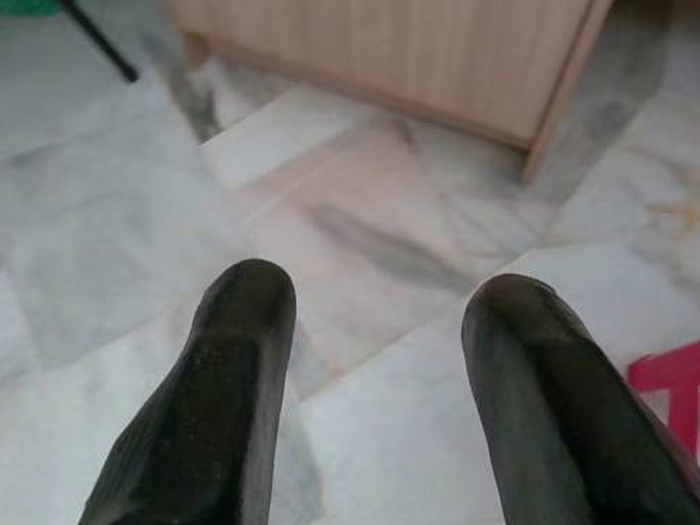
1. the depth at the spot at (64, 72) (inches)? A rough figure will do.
Roughly 37 in.
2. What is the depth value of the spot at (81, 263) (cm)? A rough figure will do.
I'd say 80 cm.
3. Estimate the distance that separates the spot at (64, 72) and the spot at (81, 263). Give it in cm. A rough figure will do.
36 cm
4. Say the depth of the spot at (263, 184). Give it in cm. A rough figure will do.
Looks like 85 cm.
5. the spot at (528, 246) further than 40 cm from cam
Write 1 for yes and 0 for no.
1
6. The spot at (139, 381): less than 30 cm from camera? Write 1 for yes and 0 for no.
0
